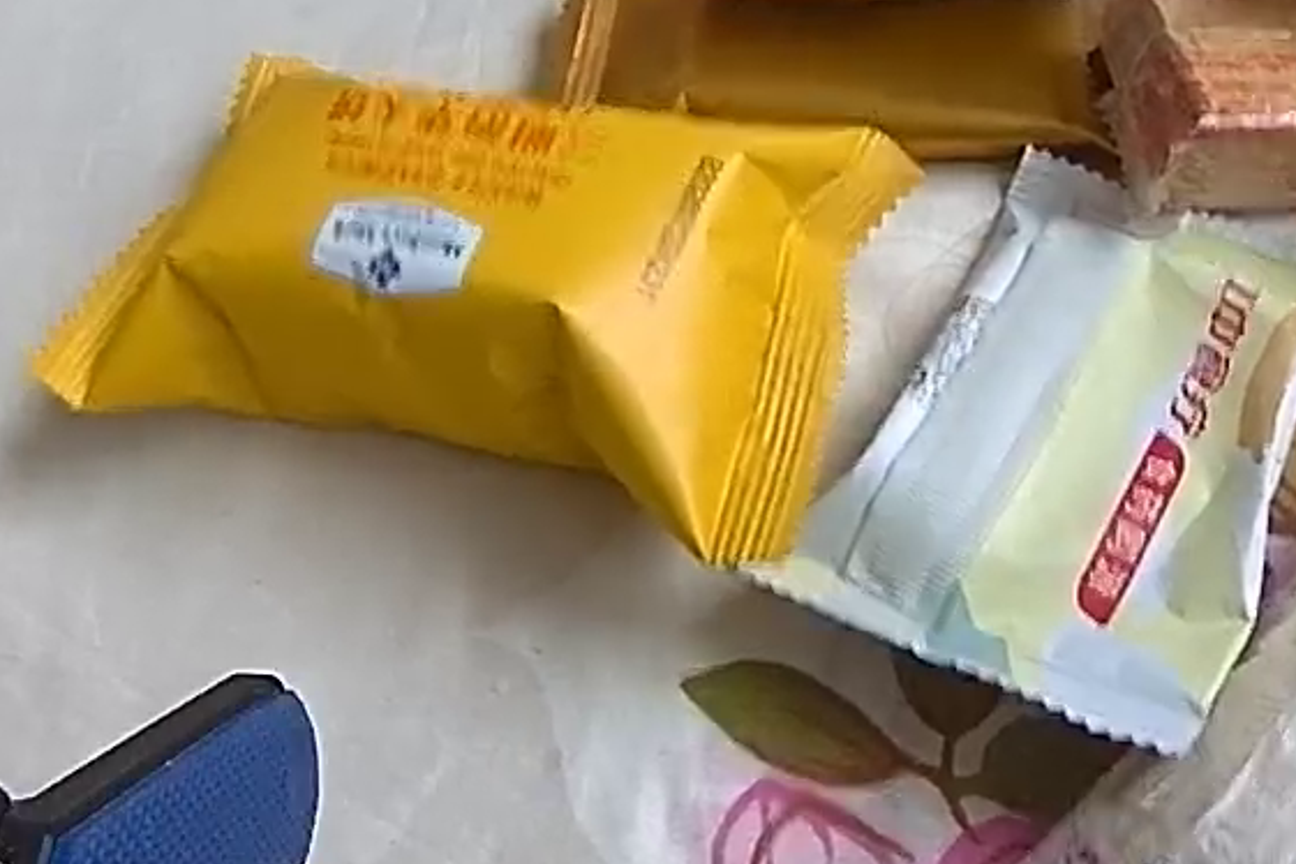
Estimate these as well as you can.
**one word, left or right: which side of the pale green-and-white packet near (1082, 465) is the large yellow packet near (481, 303) on in the picture?
Options: left | right**
left

**Image-space vertical direction needed to move the large yellow packet near (481, 303) onto the pale green-and-white packet near (1082, 465): up or down?
Options: up | down**
down

**Does the pale green-and-white packet near (1082, 465) exceed the width that fits between gripper fingers opened to 3 centimetres?
Options: Yes | No**
Yes

